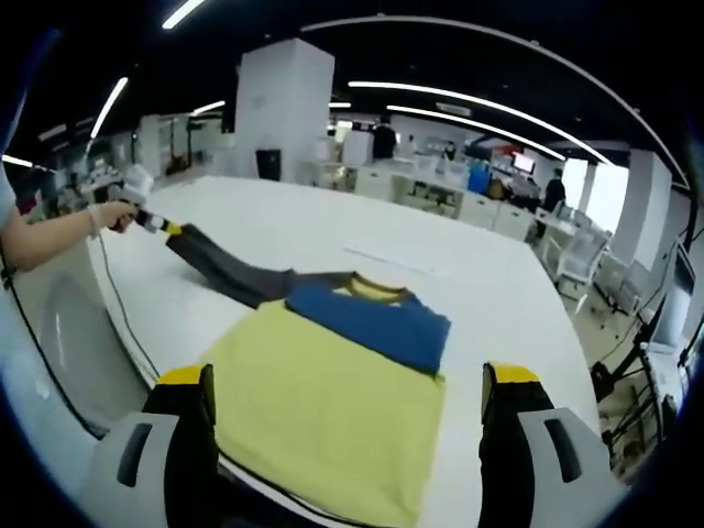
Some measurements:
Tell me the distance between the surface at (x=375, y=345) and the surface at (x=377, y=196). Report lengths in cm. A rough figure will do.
Looks like 231 cm.
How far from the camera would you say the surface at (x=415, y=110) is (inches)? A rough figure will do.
Approximately 211 in.
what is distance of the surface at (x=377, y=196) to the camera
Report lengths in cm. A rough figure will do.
About 248 cm.
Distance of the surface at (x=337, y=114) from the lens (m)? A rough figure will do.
Maybe 5.96 m.
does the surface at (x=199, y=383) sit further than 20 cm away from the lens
no
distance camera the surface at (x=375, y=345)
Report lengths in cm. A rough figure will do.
Around 37 cm.
